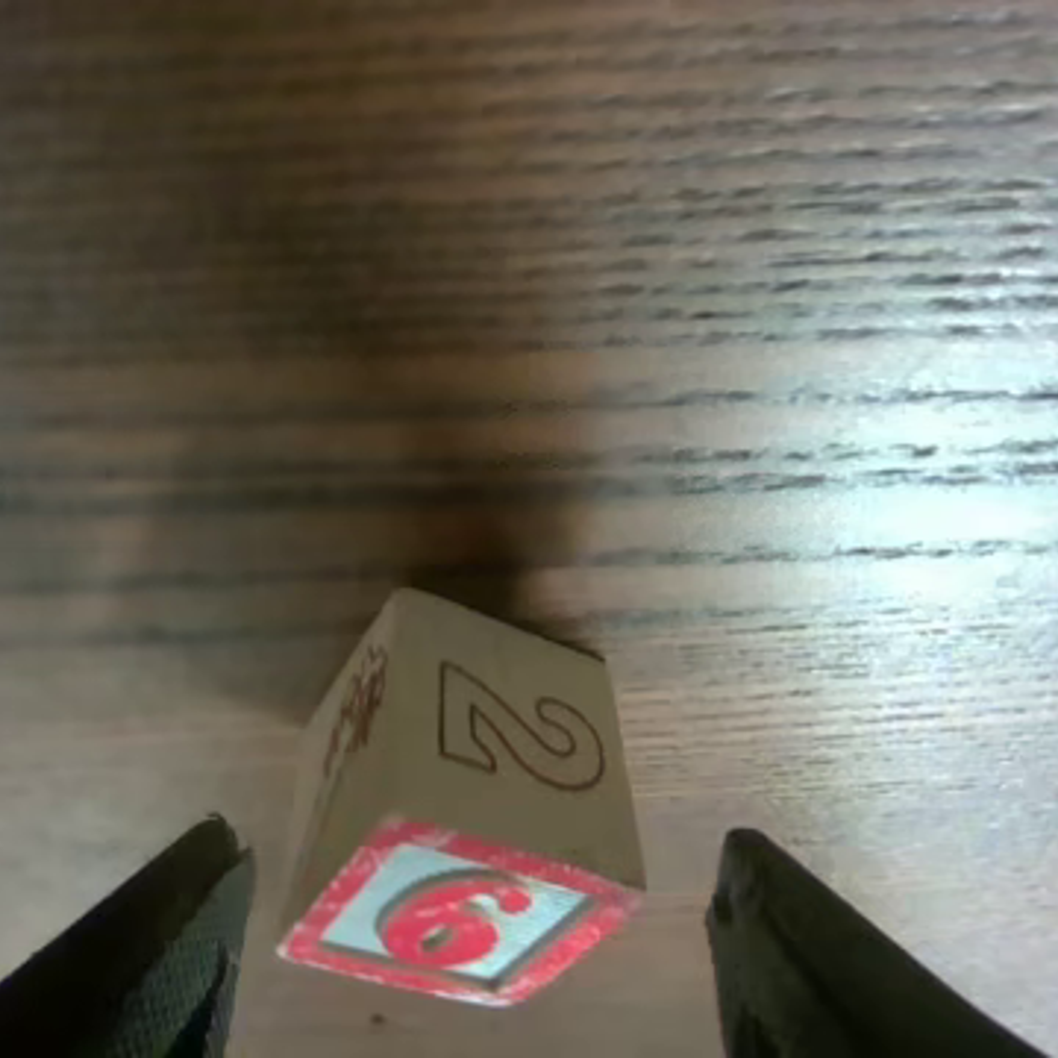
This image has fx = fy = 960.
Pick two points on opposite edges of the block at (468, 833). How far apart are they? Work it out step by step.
Real size ≈ 4.1 cm
Opposite edges: (435, 995), (512, 626)
Size in the image = √((512 − 435)² + (995 − 626)²) = 377 px
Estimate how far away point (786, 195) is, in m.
0.081
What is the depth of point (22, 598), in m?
0.108
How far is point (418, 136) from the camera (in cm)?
7.7
